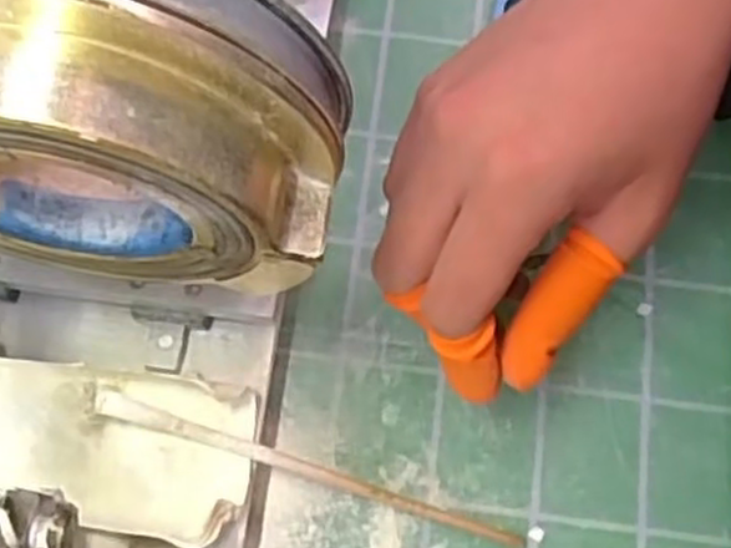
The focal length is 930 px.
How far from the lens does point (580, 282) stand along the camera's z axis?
29.4 cm

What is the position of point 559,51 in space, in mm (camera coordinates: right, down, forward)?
(57, -65, 274)

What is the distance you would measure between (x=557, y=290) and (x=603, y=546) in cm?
10.5

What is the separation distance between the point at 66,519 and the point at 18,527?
0.034 ft

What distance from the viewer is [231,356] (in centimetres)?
33.4

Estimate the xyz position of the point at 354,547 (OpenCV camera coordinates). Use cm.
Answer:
(-0.4, 9.9, 33.6)

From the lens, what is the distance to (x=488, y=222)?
0.873 ft

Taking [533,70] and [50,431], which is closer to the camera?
[533,70]

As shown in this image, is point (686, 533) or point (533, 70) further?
point (686, 533)

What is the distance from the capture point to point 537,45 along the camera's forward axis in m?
0.279

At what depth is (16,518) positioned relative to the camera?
0.199 meters

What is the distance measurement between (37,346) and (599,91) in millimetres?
214

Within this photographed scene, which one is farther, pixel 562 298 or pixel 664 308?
pixel 664 308

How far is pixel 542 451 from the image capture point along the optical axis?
1.138 feet

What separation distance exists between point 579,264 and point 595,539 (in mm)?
110

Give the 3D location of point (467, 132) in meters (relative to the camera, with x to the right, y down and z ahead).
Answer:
(0.029, -0.040, 0.267)

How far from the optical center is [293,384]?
354 mm

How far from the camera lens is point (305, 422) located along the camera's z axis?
35.1 centimetres

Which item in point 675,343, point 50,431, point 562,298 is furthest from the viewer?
point 675,343

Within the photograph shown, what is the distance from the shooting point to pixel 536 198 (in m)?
0.264

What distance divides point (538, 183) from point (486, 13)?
16.1 centimetres

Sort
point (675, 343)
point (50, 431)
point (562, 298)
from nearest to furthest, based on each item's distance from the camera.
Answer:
point (562, 298) < point (50, 431) < point (675, 343)

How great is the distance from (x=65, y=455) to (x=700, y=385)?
9.27 inches
